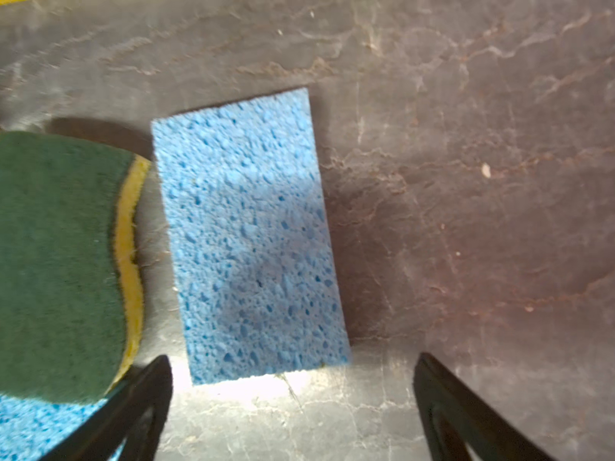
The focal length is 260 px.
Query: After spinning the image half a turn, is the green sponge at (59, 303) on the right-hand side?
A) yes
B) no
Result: A
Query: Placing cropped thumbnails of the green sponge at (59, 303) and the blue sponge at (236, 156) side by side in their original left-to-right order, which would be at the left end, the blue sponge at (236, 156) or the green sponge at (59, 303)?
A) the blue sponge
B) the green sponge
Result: B
